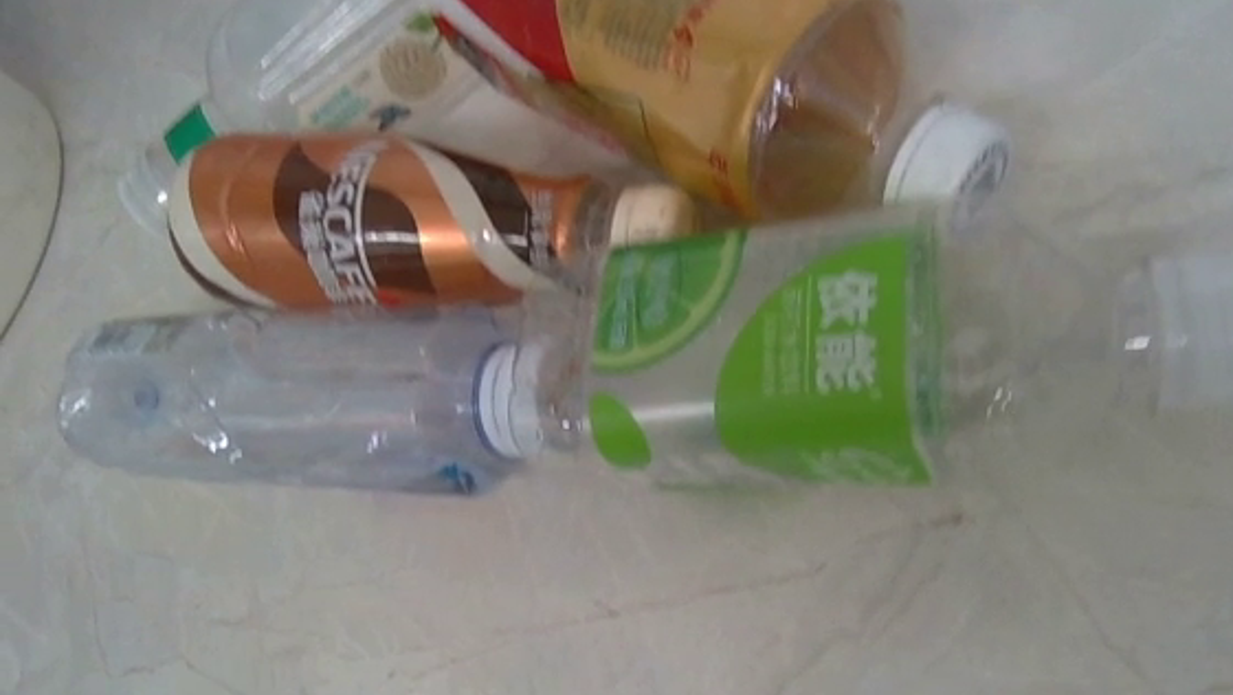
Can you confirm whether the brown-label bottle at <396, 225> is wider than 1.9 centimeters?
Answer:
yes
Which direction in the image, down or up, should the brown-label bottle at <396, 225> be moved toward the green-label bottle at <792, 352>?
Answer:
down
right or left: where does the pale-label bottle at <330, 14> have to go to get to the red-and-gold bottle at <658, 25>?
Answer:
right
Toward the brown-label bottle at <396, 225>: must the green-label bottle at <792, 352> shift left or right in the frame?
Answer:
left
The green-label bottle at <792, 352> is staying where it is; to get the pale-label bottle at <330, 14> there, must it go farther from the camera or closer to it?
Answer:
closer
The red-and-gold bottle at <658, 25> stays where it is. Does the brown-label bottle at <396, 225> need to move up or down in the image to get there?
Answer:
up
